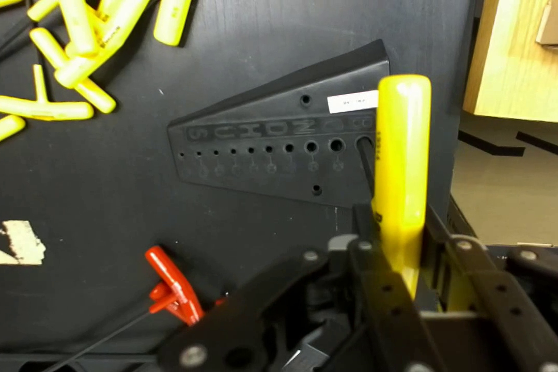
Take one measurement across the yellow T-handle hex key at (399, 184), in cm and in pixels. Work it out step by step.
Actual size: about 2.0 cm
Edge pixels: (374, 183), (426, 186)
Size in pixels = sqrt((426 - 374)^2 + (186 - 183)^2) = 52 px
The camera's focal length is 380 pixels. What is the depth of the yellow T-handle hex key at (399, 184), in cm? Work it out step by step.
Depth = focal length * actual size / size in pixels = 380 * 2.0 / 52 = 14.6 cm
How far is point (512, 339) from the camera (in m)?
0.078
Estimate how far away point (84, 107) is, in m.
0.326
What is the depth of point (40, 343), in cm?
42.6
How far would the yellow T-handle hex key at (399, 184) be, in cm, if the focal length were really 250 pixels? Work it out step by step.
Depth = focal length * actual size / size in pixels = 250 * 2.0 / 52 = 9.6 cm
